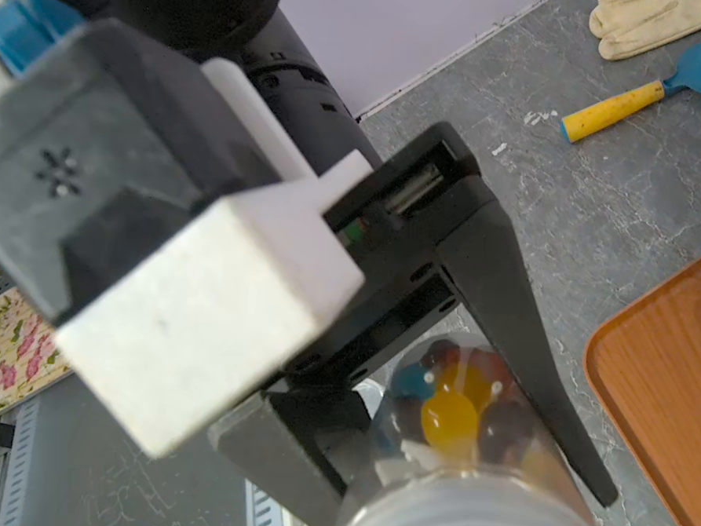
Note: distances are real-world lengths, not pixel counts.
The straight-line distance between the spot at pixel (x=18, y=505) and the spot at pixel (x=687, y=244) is 81.7 cm.
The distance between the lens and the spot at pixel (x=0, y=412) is 83.0 cm.
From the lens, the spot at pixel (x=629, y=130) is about 48.3 cm away.
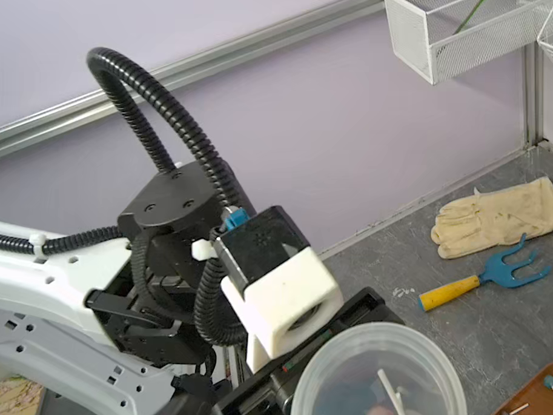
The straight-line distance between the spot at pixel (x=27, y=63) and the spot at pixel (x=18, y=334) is 33.4 cm.
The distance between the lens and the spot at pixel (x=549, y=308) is 52.6 cm.
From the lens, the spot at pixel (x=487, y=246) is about 64.3 cm away.
